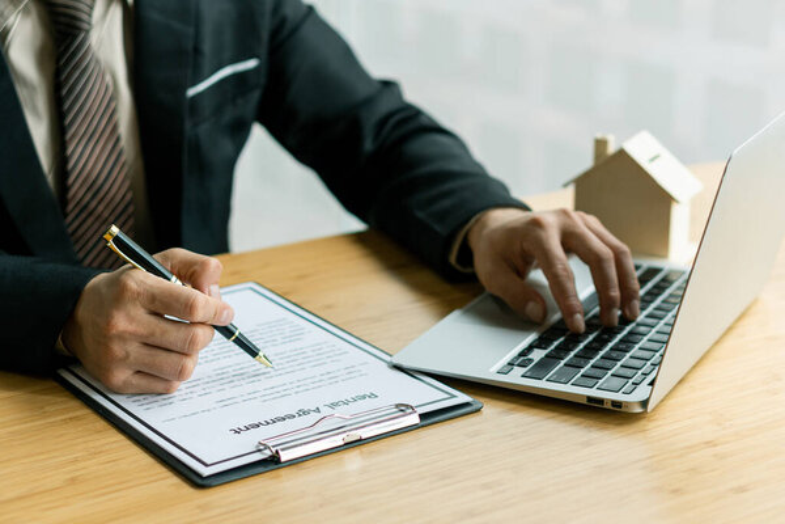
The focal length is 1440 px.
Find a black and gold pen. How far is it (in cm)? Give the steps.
Location: (164, 273)
Opposite edges: (107, 231), (271, 366)
Span in the image = √((271 - 107)² + (366 - 231)²) = 212 px
True span ≈ 14.8 cm
Distance = focal length · true span / span in the image = 1440 · 14.8 / 212 = 100.5 cm
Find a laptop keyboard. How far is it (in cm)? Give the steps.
Location: (607, 345)
Opposite edges: (499, 374), (680, 300)
Span in the image = √((680 - 499)² + (374 - 300)²) = 196 px
True span ≈ 14.3 cm
Distance = focal length · true span / span in the image = 1440 · 14.3 / 196 = 105.1 cm
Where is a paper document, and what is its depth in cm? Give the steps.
Location: (267, 393)
Opposite edges: (90, 397), (467, 397)
Span in the image = 467 - 90 = 377 px
True span ≈ 26.2 cm
Distance = focal length · true span / span in the image = 1440 · 26.2 / 377 = 100.1 cm
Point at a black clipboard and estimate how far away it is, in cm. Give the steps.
Location: (283, 440)
Opposite edges: (63, 385), (479, 409)
Span in the image = √((479 - 63)² + (409 - 385)²) = 417 px
True span ≈ 26.8 cm
Distance = focal length · true span / span in the image = 1440 · 26.8 / 417 = 92.5 cm
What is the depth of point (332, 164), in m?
1.509
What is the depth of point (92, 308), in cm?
101.8
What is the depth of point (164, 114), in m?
1.387
